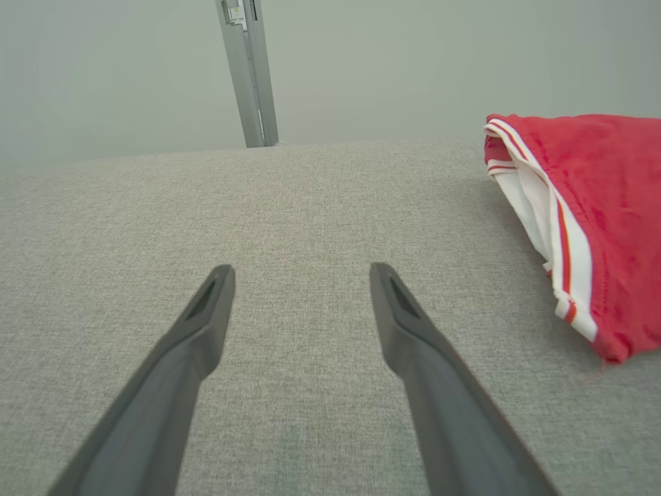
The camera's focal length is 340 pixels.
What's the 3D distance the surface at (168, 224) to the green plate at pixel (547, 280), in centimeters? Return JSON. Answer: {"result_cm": null}
